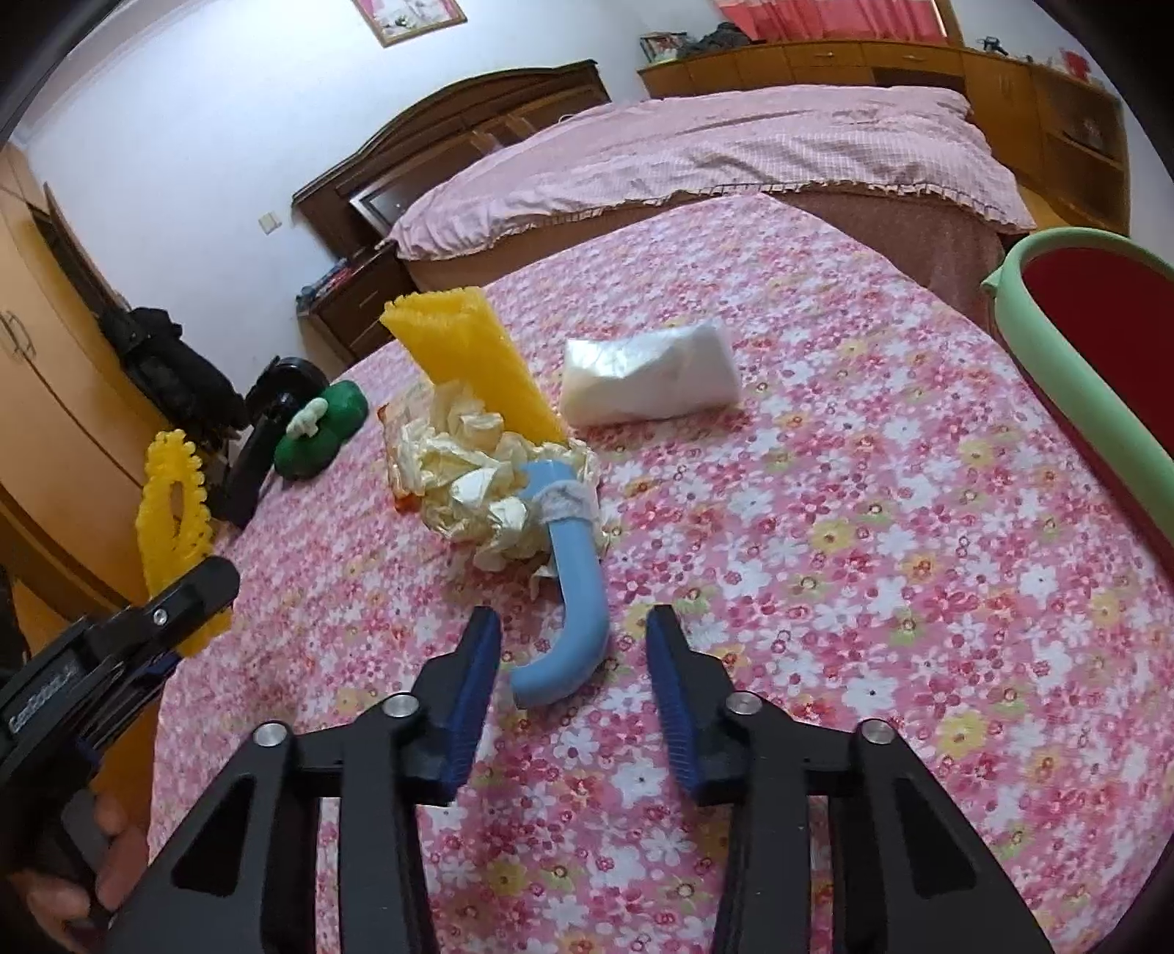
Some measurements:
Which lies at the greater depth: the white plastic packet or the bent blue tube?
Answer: the white plastic packet
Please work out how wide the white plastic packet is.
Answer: 3.3 centimetres
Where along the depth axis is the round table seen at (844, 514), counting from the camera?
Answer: 11.7 centimetres
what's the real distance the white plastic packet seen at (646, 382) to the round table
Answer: 8.3 centimetres
